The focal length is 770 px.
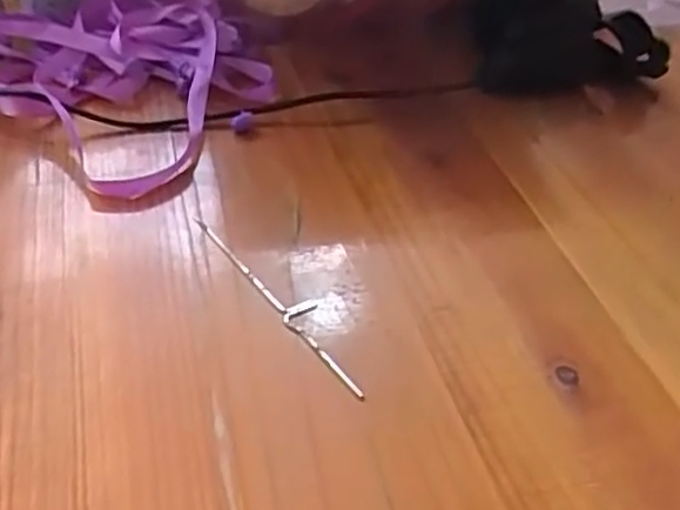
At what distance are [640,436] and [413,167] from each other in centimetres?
17.9

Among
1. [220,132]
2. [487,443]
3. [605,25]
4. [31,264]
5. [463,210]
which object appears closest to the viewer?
[487,443]

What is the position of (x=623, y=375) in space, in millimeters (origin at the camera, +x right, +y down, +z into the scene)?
(107, 46, 288)

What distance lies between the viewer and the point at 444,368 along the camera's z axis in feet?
0.940

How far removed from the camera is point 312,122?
420mm

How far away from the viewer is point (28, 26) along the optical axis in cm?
44.4

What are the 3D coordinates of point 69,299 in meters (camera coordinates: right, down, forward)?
(-0.107, 0.017, 0.306)

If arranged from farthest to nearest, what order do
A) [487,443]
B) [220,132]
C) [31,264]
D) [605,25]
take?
[605,25] > [220,132] > [31,264] > [487,443]

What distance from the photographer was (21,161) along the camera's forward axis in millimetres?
377

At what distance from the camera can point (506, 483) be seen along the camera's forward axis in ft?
0.825

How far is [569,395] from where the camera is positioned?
0.918 ft

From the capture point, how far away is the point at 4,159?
37.7 centimetres

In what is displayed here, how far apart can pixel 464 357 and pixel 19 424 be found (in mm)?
159

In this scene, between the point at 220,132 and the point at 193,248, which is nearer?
the point at 193,248

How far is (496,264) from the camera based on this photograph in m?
0.333

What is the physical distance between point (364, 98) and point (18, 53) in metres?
0.206

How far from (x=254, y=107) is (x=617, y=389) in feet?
0.793

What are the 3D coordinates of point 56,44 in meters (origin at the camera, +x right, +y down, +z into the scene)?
(-0.163, -0.121, 0.447)

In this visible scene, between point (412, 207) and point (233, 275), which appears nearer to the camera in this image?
point (233, 275)

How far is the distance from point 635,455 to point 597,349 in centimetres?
4.9

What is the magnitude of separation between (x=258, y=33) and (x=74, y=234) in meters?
0.232

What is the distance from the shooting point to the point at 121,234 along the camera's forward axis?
335 millimetres

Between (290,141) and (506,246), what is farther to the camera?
(290,141)
